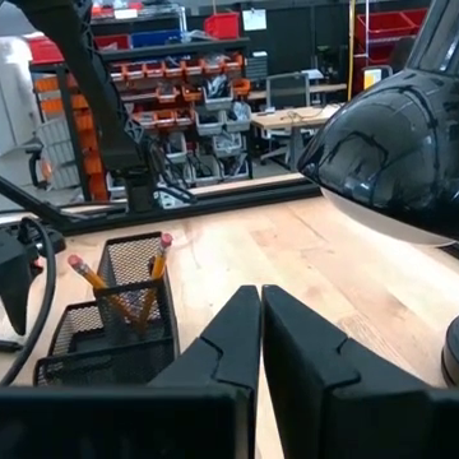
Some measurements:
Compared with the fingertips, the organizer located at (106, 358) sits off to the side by 0.088 metres to the left.
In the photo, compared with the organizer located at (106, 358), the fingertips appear higher.
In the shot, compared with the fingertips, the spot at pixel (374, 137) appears higher.
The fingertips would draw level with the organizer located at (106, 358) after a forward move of 0.140 metres.
